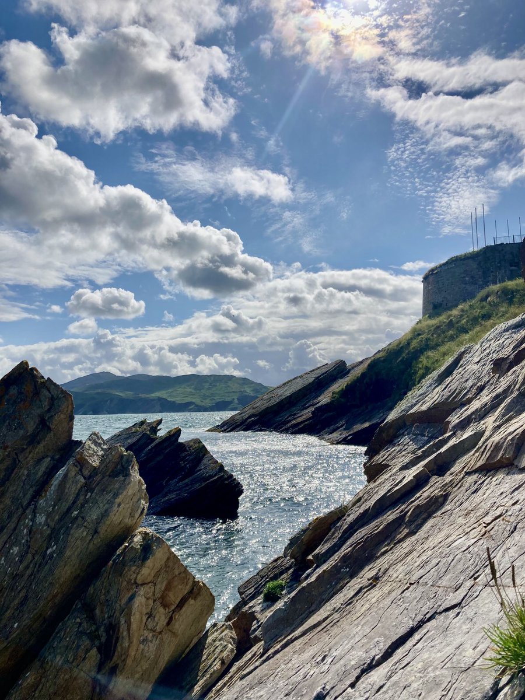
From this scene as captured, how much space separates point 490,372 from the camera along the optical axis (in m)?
19.1

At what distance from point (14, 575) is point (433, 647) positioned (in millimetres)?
13783

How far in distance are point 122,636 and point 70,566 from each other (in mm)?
2908

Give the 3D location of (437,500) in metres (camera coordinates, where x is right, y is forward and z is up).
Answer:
(5.39, 13.88, -4.63)

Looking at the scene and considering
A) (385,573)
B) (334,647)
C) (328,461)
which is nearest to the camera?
(334,647)

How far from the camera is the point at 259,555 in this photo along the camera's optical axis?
31.4 m

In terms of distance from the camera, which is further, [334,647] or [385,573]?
[385,573]

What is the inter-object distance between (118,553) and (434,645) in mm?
11110

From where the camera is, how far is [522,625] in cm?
657

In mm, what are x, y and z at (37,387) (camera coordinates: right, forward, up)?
(-9705, 19500, -1599)

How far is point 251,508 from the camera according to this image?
4341 centimetres

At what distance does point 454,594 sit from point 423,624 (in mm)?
888

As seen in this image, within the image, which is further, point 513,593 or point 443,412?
point 443,412

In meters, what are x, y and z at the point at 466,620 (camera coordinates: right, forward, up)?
(3.73, 8.27, -4.95)

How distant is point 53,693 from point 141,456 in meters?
35.9

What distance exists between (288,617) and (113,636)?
553 centimetres

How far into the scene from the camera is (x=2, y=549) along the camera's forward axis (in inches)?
627

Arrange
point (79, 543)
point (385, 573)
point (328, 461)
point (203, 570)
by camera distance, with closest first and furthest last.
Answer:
point (385, 573) → point (79, 543) → point (203, 570) → point (328, 461)

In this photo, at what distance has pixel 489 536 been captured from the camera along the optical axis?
403 inches

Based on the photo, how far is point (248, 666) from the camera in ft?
45.3

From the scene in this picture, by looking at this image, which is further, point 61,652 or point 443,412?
point 443,412

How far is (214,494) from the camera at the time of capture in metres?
41.9

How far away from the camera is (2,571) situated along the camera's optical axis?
50.7ft
